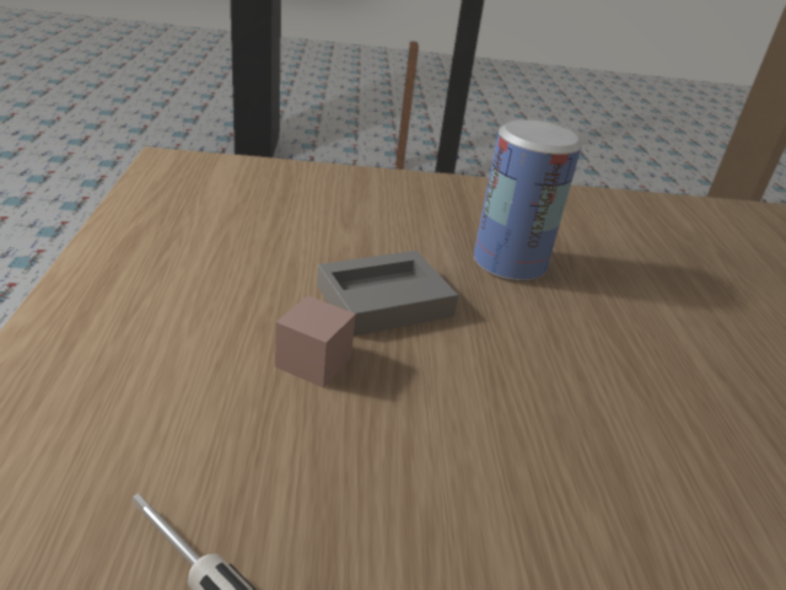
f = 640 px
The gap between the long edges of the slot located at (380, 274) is 2.6 cm.
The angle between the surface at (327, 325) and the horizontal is 0°.
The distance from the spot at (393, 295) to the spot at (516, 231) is 12.1 cm.
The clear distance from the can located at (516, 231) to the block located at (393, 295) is 5.7 cm.
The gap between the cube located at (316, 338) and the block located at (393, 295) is 2.0 cm.
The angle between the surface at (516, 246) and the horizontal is 90°.
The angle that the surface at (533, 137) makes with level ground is 1°.
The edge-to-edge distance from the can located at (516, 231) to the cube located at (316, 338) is 16.8 cm.
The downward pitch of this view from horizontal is 33°.
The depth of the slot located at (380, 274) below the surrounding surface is 1.1 cm.
